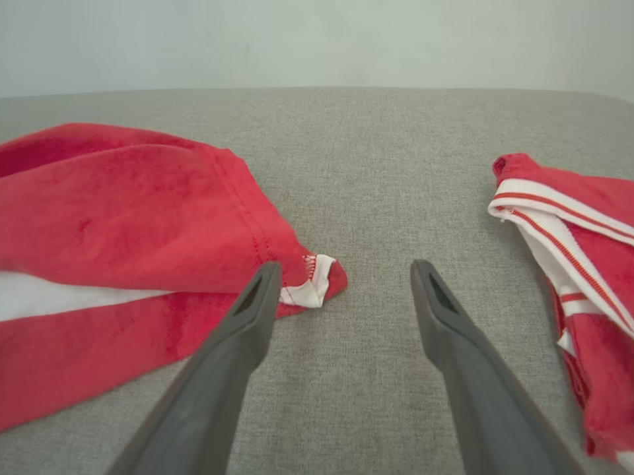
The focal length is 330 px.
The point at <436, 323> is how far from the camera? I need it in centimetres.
7.9 cm

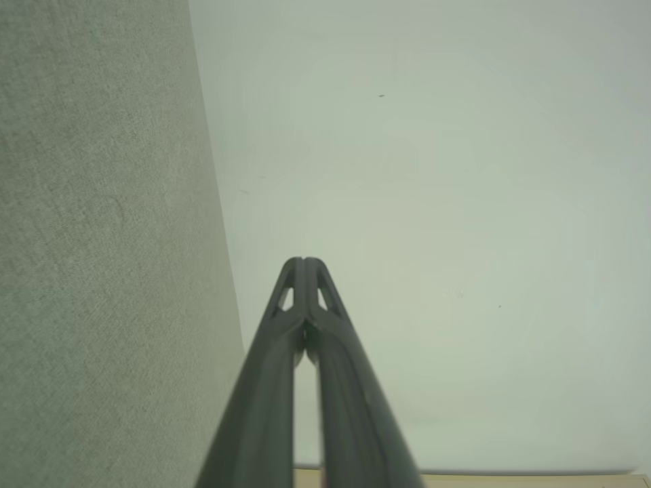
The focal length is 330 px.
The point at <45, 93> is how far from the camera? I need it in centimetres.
13.6 cm

